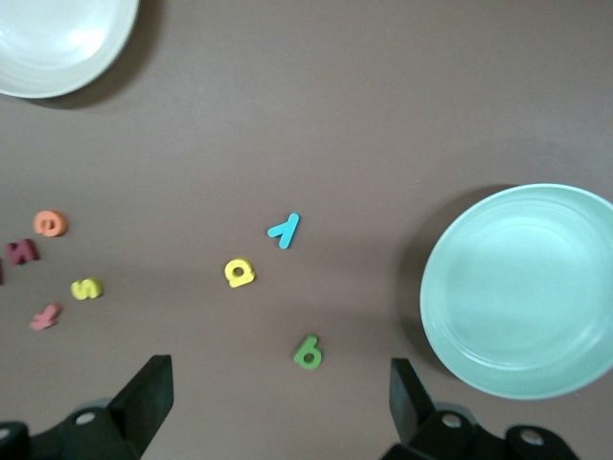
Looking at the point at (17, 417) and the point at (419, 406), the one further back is the point at (17, 417).
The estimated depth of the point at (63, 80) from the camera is 325 mm.
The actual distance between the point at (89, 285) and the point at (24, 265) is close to 74 mm.
